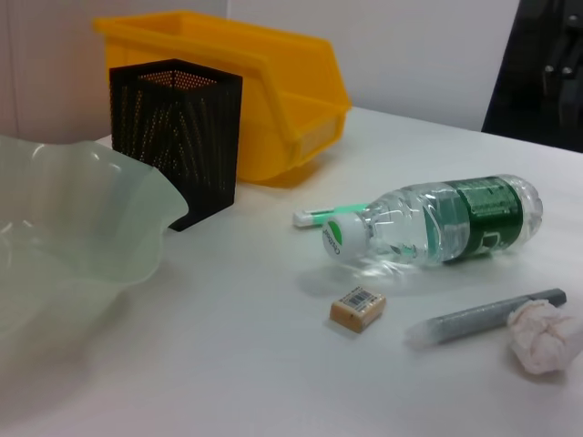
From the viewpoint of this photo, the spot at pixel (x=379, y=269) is 411 mm away.
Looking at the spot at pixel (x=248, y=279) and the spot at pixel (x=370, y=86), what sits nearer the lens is the spot at pixel (x=248, y=279).
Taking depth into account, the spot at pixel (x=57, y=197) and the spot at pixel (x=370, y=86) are 553 mm apart.
